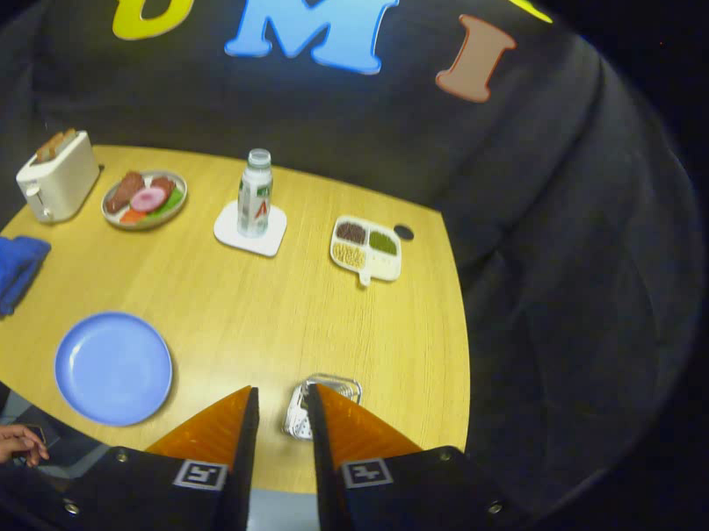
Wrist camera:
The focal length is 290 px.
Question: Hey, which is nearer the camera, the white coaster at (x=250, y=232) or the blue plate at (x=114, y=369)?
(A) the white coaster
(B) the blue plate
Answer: B

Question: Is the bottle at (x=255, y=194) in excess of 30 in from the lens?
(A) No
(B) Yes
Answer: A

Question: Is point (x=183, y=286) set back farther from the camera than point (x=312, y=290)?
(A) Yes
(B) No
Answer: B

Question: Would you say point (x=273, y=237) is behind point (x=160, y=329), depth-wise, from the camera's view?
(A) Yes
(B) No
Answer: A

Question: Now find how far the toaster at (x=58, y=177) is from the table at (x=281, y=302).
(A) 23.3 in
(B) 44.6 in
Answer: A

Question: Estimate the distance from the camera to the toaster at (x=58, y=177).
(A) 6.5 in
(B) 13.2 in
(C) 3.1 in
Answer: B

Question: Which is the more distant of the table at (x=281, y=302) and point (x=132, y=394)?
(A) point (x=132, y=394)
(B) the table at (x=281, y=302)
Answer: B

